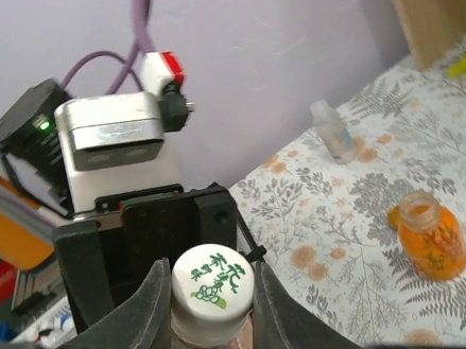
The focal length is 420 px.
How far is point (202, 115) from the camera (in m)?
0.78
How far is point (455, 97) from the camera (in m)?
0.65
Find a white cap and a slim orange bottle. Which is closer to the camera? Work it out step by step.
White cap: pixel (212, 277), depth ≈ 13.5 cm
Slim orange bottle: pixel (431, 239), depth ≈ 44.2 cm
Comparison: 13.5 < 44.2
Closer to the camera: white cap
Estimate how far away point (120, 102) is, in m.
0.18
